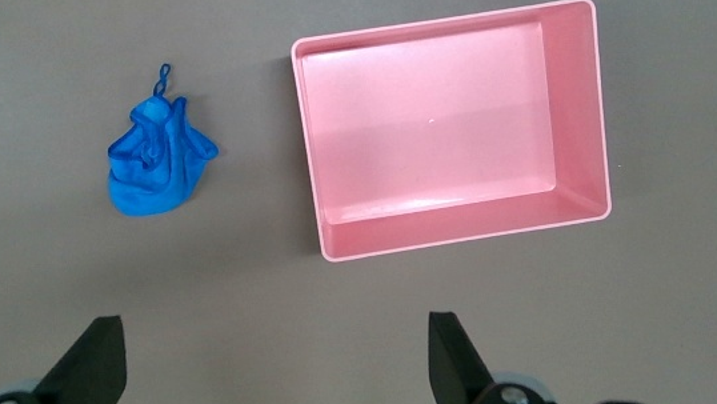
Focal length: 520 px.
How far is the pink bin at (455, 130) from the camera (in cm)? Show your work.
Actual span ≈ 33.0 cm
Opposite edges: (307, 151), (601, 108)
Span in the image = √((601 − 307)² + (151 − 108)²) = 297 px
Distance = focal length × actual span / span in the image = 520 × 33.0 / 297 = 57.8 cm
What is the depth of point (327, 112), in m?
0.631
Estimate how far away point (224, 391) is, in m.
0.680
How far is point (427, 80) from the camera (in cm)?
62.9
